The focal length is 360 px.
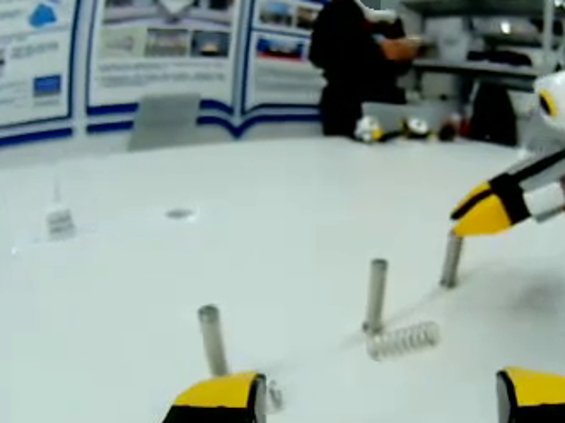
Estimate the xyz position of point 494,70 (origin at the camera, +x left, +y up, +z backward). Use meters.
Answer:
(-1.320, 0.931, -1.915)

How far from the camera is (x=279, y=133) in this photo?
8.333 ft

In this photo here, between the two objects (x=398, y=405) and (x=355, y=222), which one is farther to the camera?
(x=355, y=222)

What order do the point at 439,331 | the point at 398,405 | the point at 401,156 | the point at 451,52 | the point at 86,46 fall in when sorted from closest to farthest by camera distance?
the point at 398,405 → the point at 439,331 → the point at 401,156 → the point at 86,46 → the point at 451,52

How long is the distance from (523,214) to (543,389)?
0.695ft

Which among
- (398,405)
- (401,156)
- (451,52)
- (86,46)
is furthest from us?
(451,52)

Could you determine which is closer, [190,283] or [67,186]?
[190,283]

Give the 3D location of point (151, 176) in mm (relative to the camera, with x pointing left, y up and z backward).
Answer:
(268, 67, -694)

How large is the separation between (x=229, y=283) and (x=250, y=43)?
7.264 ft

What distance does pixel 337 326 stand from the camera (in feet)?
0.864

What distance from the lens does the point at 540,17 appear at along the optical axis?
6.292ft

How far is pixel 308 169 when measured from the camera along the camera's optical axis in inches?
30.62

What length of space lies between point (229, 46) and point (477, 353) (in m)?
2.295

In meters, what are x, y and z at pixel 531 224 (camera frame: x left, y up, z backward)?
(-0.382, -0.022, -0.465)

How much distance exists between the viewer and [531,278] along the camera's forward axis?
0.311m

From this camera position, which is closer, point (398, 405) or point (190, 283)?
point (398, 405)

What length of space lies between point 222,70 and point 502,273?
2.178 meters

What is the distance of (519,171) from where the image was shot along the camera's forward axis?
0.881 feet

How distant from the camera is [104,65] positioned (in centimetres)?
178.3

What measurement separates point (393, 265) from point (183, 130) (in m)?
1.690

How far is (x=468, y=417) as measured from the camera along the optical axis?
0.544 feet

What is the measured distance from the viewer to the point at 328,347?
0.242 m

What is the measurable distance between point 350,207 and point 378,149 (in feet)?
2.018
